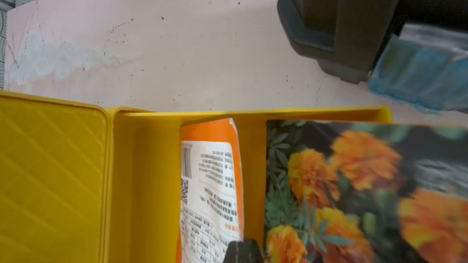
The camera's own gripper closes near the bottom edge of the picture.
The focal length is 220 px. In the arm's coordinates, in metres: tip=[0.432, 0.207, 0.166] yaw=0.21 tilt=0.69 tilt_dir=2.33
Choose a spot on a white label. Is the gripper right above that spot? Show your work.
White label: pixel (209, 219)
Going straight down, the gripper lands at: (270, 222)
Offset right in the picture ~ -0.023 m
Offset up in the picture ~ 0.007 m
Picture right, in the arm's axes = (cos(yaw), sin(yaw)) = (cos(0.21), sin(0.21)) = (0.978, 0.208)
Picture up, in the arm's axes = (-sin(yaw), cos(yaw)) = (-0.208, 0.978)
Move = offset right * picture right + offset up * picture up = -0.023 * (0.978, 0.208) + 0.007 * (-0.208, 0.978) = (-0.024, 0.002) m
Target = tip + move = (0.432, 0.207) + (-0.024, 0.002) = (0.408, 0.209) m
Distance to move = sqrt((-0.024)**2 + 0.002**2) = 0.024 m
Lined up (within 0.02 m)? 0.024 >= 0.02, so no
